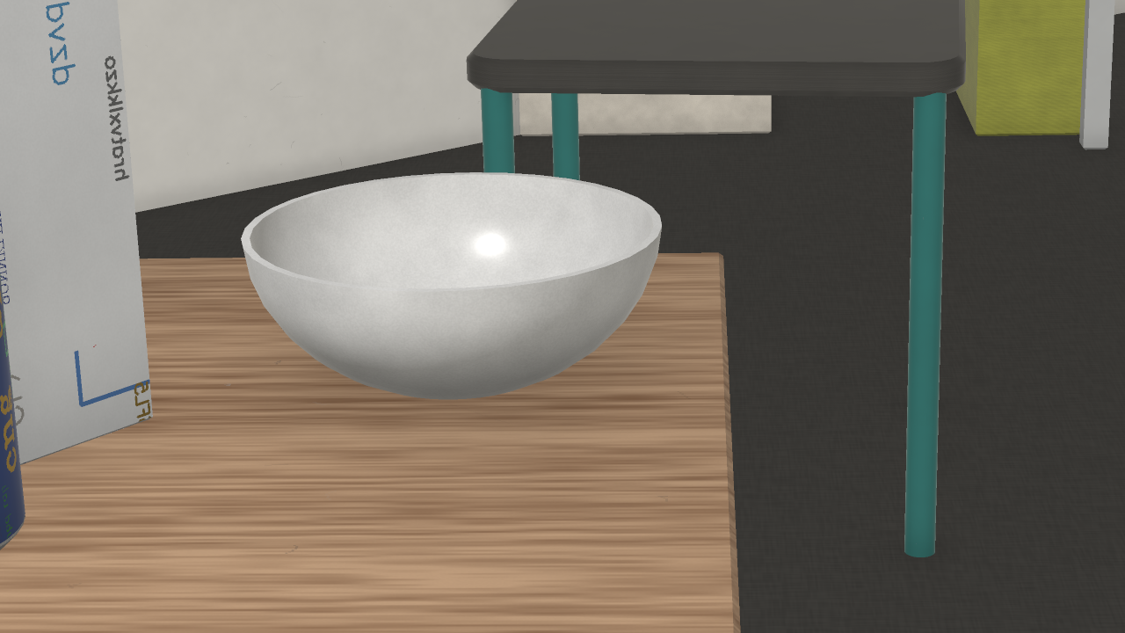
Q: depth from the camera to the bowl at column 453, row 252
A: Its depth is about 0.91 m.
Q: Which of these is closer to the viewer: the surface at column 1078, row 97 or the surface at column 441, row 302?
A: The closer one is the surface at column 441, row 302.
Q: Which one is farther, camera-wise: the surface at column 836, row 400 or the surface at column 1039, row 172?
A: Looks like the surface at column 1039, row 172.
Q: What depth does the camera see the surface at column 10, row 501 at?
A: Somewhere near 0.71 m.
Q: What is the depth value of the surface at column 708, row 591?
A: I'd say 0.68 m.
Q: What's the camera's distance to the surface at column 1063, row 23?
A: Roughly 3.59 m.
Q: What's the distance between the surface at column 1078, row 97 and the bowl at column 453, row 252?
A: Roughly 2.85 m.
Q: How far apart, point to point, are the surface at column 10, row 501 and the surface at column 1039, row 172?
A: 2.87 m
